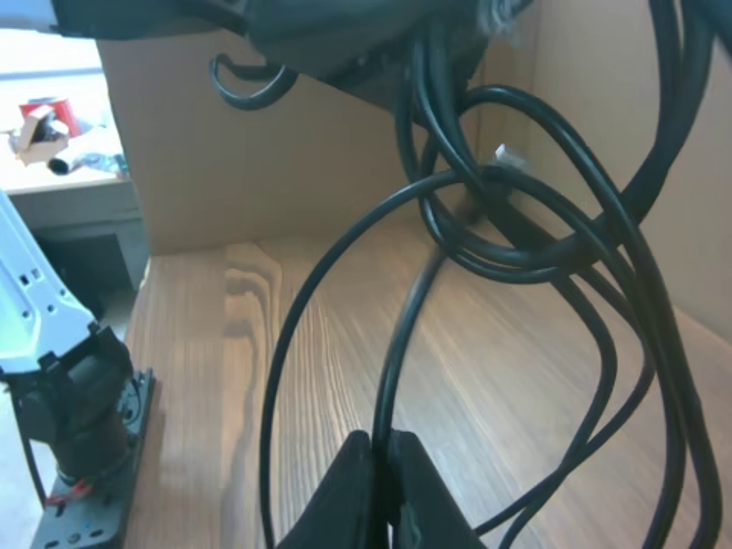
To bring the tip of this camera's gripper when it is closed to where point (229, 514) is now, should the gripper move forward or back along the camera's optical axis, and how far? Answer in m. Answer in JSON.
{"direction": "forward", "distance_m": 0.372}

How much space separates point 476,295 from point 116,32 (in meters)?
0.64

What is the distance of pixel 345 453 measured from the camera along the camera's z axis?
0.261 feet

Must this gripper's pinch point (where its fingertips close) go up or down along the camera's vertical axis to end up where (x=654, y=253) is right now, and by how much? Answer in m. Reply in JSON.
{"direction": "up", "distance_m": 0.067}

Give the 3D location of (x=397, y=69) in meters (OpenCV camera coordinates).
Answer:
(0.008, -0.051, 0.123)

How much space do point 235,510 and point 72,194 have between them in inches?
82.98

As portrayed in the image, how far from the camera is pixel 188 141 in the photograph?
90.4 centimetres

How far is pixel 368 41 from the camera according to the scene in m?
0.11

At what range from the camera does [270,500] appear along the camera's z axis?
0.47m

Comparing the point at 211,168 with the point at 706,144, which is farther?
the point at 211,168

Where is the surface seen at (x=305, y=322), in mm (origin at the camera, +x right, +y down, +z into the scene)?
(-88, 71, 740)

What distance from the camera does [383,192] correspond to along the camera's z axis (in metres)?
1.02

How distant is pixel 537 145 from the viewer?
99.3cm

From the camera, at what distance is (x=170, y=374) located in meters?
0.66

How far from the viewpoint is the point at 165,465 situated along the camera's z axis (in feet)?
1.72

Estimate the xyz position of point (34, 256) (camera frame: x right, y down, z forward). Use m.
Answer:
(-0.267, -0.014, 0.406)

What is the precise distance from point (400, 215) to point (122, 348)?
0.70 metres

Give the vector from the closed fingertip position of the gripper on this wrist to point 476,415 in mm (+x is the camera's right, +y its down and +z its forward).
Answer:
(122, 124, 458)

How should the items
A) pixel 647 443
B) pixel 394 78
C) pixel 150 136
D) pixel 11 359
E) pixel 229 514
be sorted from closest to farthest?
1. pixel 394 78
2. pixel 11 359
3. pixel 229 514
4. pixel 647 443
5. pixel 150 136

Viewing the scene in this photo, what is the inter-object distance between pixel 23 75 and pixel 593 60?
2.29 metres

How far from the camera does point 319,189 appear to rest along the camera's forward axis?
991 mm

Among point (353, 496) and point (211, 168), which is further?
point (211, 168)

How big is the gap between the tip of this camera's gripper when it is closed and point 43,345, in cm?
40.4

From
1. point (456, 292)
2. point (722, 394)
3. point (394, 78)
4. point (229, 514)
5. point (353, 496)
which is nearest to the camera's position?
point (353, 496)

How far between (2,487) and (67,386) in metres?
1.57

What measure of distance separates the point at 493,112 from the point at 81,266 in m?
2.14

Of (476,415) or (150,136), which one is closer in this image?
(476,415)
